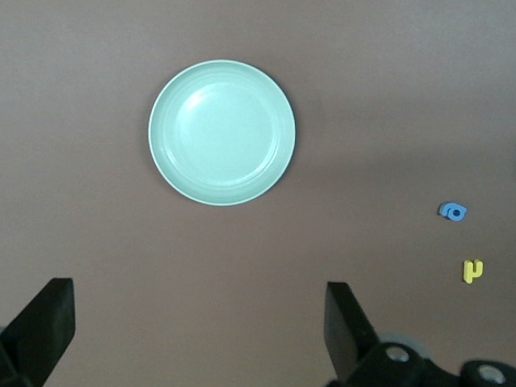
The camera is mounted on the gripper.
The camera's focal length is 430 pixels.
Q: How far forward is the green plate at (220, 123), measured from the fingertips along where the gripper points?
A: Along where the gripper points, the separation between its tips and the green plate at (220, 123) is 44.0 cm.
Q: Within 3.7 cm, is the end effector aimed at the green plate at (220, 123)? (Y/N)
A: N.
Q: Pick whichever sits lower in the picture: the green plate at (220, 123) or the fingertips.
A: The fingertips are lower in the picture.
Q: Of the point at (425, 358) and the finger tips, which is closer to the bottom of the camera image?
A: The point at (425, 358) is closer to the bottom edge than the finger tips.
